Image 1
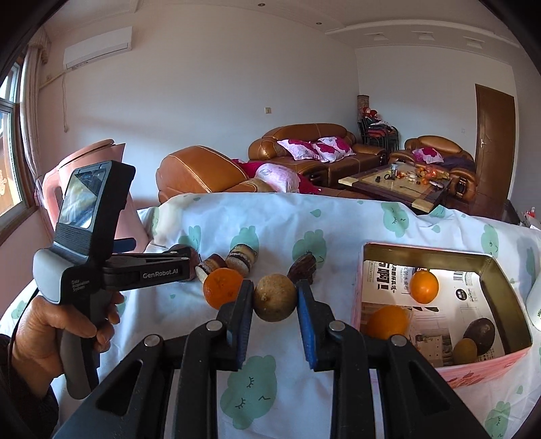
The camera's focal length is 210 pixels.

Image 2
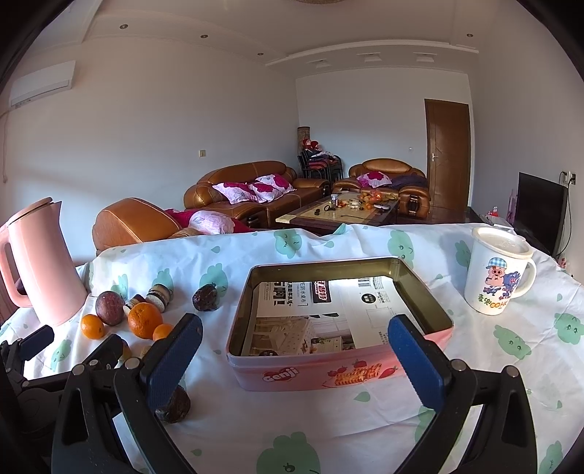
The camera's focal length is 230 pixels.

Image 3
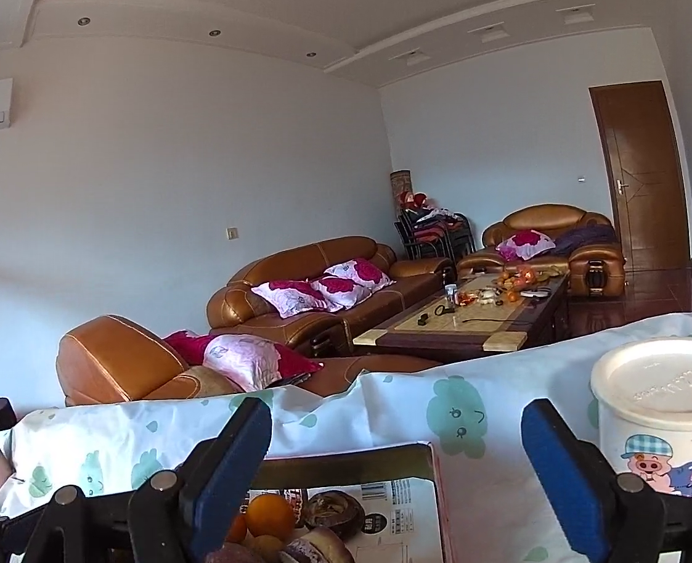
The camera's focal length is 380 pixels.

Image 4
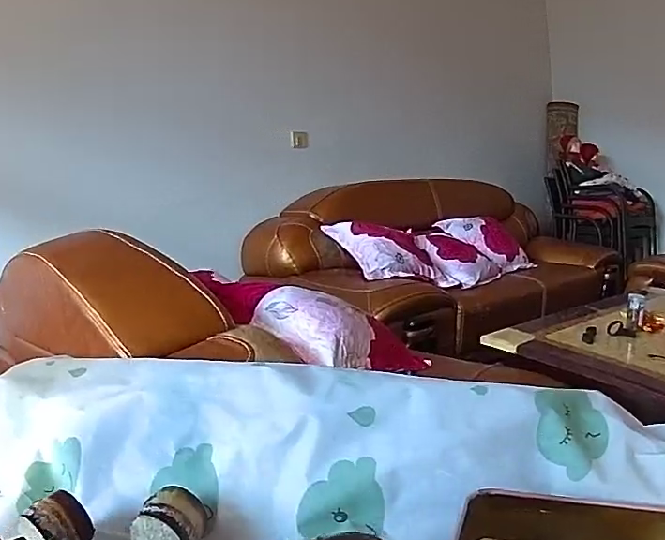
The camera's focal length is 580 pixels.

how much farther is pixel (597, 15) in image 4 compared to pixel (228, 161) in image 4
133 centimeters.
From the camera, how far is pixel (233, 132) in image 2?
292 centimeters.
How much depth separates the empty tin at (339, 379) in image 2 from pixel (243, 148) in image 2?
300 centimeters.
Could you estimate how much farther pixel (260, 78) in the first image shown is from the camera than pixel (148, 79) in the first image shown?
79 centimeters.
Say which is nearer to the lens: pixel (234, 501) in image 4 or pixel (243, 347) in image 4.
Pixel (234, 501) in image 4.
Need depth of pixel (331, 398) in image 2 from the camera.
16 centimeters.
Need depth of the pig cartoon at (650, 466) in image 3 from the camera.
12 centimeters.
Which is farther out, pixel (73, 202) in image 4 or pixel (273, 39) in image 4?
Pixel (273, 39) in image 4.
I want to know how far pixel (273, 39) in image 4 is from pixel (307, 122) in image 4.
49 centimeters.
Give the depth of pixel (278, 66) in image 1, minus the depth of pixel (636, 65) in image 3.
-44 centimeters.
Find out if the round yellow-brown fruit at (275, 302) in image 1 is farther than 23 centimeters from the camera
No.
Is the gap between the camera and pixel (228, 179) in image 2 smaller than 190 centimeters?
No.
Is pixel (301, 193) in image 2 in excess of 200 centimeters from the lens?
Yes.
